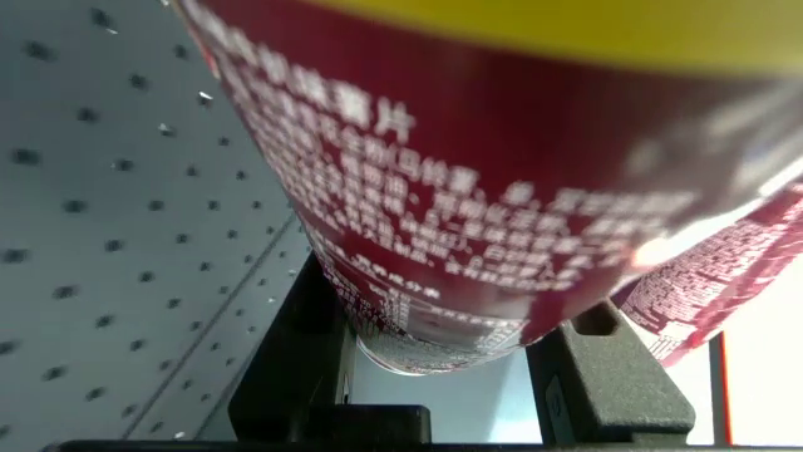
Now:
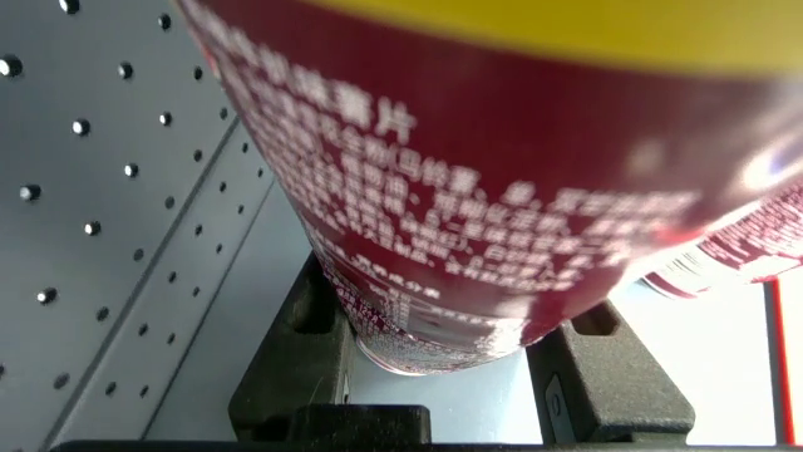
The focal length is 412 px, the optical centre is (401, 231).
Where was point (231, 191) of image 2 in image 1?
[286, 258]
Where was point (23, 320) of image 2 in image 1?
[159, 313]
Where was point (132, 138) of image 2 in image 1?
[235, 214]
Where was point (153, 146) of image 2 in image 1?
[245, 220]
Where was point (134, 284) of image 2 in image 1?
[217, 309]
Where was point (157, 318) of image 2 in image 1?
[225, 338]
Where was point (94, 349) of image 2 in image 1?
[186, 347]
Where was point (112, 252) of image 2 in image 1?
[210, 284]
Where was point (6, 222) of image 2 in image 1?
[168, 252]
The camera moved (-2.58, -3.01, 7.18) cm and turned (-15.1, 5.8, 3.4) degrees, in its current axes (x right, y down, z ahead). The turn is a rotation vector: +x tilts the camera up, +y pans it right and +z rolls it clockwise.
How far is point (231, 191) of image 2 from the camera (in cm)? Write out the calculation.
In image 1: (286, 258)
Lens distortion: small
Corrected for the turn = (286, 258) rotated by (15.1, -5.8, -3.4) degrees = (236, 156)
Parallax in y = 156 - 191 = -35 px
Pixels from centre = 156 - 231 = -75 px
Depth = (focal length * move down - pixels from centre * move ahead) / parallax = (412 * (-3.01) - (-75) * 7.18) / (-35) = (-1240.12 - (-538.5)) / (-35) = -701.62 / (-35) = 20.0 cm
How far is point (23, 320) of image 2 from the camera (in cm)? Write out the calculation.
In image 1: (159, 313)
Lens distortion: small
Corrected for the turn = (159, 313) rotated by (15.1, -5.8, -3.4) degrees = (108, 221)
Parallax in y = 221 - 320 = -99 px
Pixels from centre = 221 - 231 = -10 px
Depth = (focal length * move down - pixels from centre * move ahead) / parallax = (412 * (-3.01) - (-10) * 7.18) / (-99) = (-1240.12 - (-71.8)) / (-99) = -1168.32 / (-99) = 11.8 cm
